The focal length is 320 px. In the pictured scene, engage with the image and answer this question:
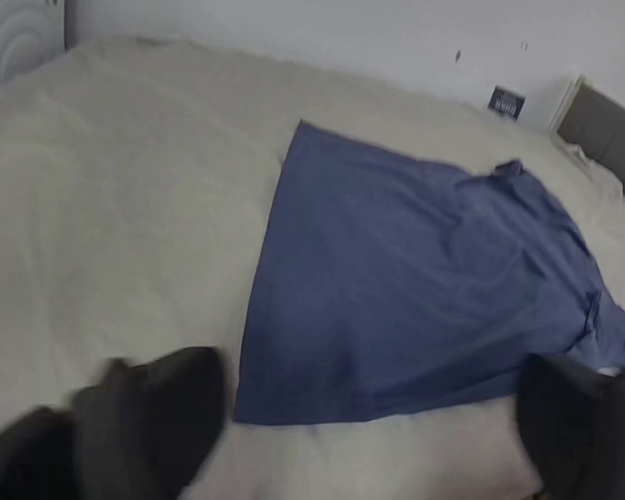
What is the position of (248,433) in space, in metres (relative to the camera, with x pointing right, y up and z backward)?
(-0.059, -0.153, -0.242)

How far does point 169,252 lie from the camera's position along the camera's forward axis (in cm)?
34.5

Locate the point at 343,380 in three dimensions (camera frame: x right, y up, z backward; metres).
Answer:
(0.025, -0.120, -0.281)

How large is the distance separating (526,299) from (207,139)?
1.816ft

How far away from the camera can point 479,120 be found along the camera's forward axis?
0.914 meters

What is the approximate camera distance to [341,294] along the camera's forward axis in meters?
0.348

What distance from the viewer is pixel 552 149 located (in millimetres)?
900

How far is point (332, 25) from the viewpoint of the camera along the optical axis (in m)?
0.954

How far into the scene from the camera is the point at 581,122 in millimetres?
927

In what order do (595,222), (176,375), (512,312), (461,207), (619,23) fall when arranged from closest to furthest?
(176,375), (512,312), (461,207), (595,222), (619,23)

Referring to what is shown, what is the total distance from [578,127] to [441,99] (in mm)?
638

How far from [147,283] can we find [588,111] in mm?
1525

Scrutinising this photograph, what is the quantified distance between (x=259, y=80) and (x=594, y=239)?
0.920 meters

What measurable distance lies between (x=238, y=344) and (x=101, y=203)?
0.262m

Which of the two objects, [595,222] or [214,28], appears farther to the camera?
[214,28]

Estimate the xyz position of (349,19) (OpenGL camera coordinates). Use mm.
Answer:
(99, 810, -933)

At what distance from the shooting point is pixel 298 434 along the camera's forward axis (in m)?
0.248

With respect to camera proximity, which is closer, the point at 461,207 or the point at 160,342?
the point at 160,342

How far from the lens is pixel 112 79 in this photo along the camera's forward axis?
24.20 inches

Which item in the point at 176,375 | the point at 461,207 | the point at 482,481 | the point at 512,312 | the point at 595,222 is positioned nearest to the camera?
the point at 176,375

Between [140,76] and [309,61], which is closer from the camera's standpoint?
[140,76]

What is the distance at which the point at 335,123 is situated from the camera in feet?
2.110

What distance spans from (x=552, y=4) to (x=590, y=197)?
87.0cm
